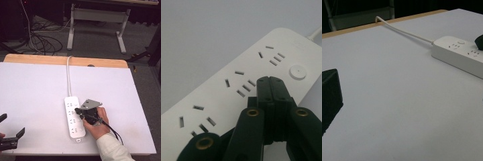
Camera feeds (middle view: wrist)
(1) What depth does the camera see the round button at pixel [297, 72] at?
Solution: 12.7 centimeters
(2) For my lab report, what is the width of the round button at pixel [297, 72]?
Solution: 1.4 centimeters
